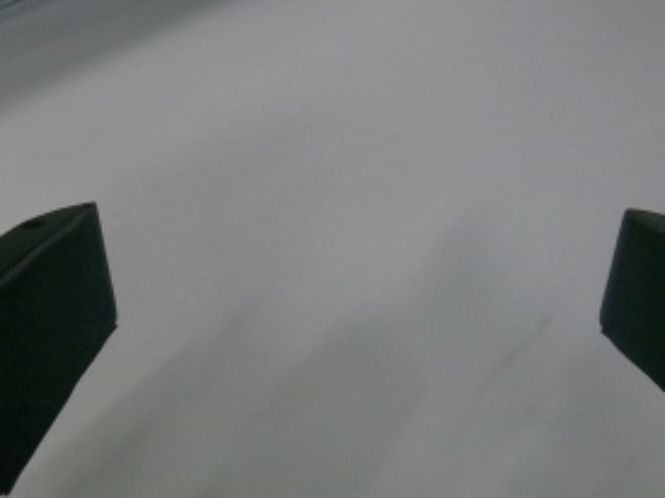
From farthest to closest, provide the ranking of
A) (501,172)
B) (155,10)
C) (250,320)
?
(155,10), (501,172), (250,320)

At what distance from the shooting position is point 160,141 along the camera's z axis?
0.156 metres

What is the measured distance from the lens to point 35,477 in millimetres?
110

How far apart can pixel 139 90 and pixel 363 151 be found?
74 mm

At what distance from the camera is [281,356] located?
0.128 metres

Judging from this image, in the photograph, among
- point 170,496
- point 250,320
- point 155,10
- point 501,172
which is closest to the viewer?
point 170,496

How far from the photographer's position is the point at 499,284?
14.3 centimetres

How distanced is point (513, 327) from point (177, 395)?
0.085 m

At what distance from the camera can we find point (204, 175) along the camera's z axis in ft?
0.497

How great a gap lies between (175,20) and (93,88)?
0.040 metres

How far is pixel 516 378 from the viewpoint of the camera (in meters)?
0.131

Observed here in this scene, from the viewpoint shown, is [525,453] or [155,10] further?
[155,10]

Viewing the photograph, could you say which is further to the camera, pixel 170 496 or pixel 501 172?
pixel 501 172

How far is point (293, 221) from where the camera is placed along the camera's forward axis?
14.7 cm

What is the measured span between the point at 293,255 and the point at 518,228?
6.6 centimetres

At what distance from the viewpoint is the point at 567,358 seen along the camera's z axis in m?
0.134

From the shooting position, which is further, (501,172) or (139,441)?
(501,172)

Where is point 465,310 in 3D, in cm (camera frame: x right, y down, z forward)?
(3.5, 1.6, 13.8)

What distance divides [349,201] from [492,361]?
0.189ft

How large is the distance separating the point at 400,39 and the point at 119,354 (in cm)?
14.0

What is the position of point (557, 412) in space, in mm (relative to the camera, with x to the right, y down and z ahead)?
(54, 39, 127)

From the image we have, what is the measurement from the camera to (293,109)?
0.547 feet

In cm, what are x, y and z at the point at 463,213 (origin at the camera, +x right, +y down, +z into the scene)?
(3.8, -1.0, 15.3)
